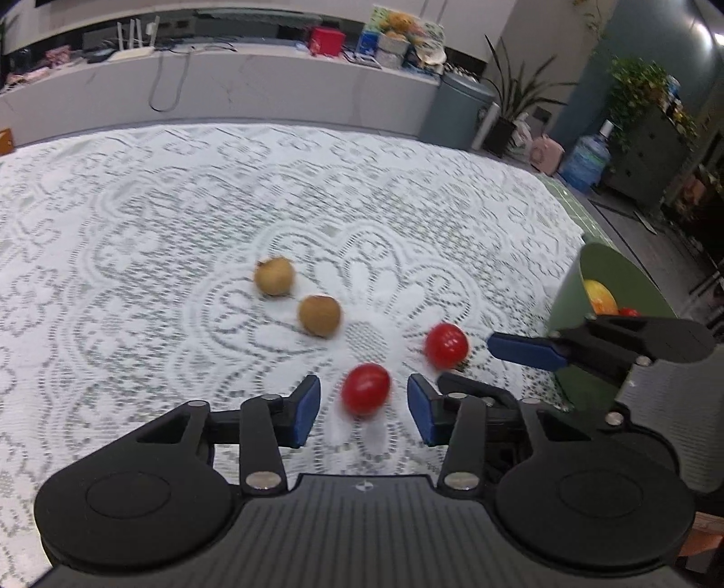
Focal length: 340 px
Question: Depth of the green bowl from the viewer?
Answer: Roughly 23 cm from the viewpoint.

Question: Verify: width of the red tomato > 1.3 cm? (Y/N)
Answer: Y

Question: Work out how far the red tomato is from the camera's viewpoint.
Answer: Approximately 18 cm.

